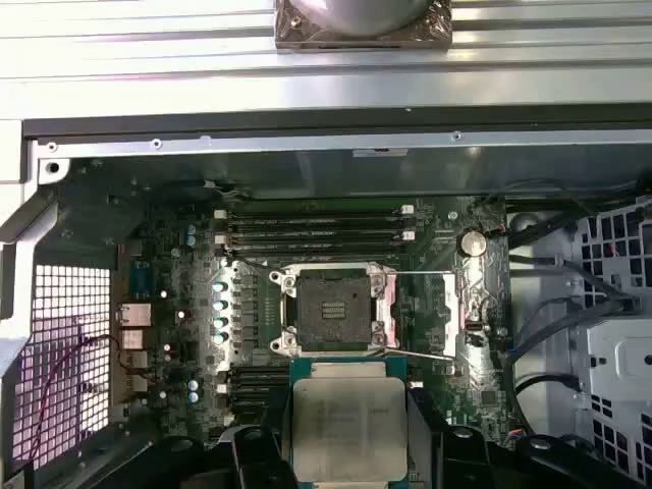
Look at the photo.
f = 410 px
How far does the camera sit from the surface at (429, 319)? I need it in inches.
12.8

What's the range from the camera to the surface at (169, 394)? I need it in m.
0.322

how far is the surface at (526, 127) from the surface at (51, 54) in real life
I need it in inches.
16.0

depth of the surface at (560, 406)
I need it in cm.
33.0

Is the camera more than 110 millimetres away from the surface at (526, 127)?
Yes.

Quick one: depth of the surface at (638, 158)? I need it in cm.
22.7

